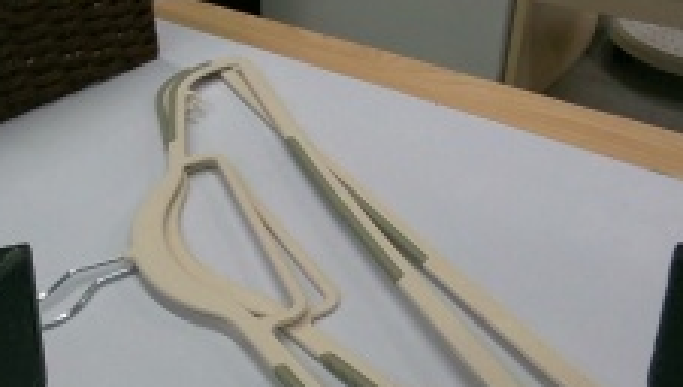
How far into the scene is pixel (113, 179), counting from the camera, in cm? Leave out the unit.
40
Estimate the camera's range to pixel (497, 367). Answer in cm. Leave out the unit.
28
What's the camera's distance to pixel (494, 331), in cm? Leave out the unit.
30
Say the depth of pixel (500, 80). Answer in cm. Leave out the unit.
162
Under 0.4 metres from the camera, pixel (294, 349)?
yep
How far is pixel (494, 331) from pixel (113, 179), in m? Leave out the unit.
0.25
